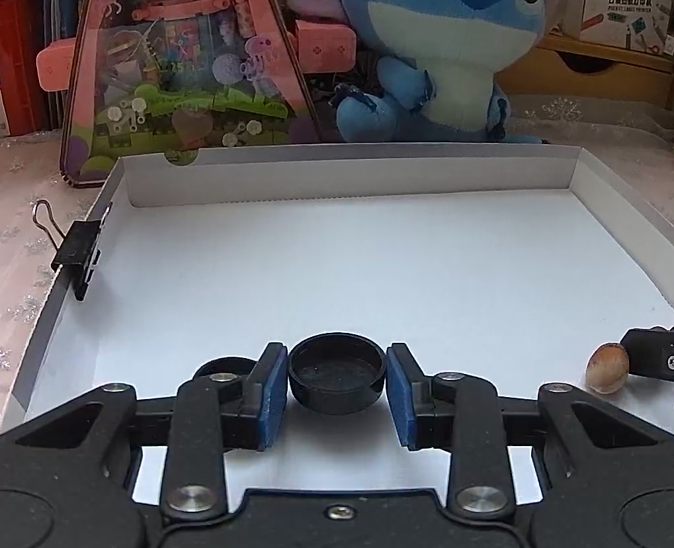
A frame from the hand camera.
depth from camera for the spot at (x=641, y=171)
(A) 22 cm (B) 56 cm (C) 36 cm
C
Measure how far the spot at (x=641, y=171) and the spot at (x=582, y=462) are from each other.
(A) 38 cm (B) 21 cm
A
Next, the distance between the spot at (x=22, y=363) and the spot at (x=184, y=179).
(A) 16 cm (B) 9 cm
A
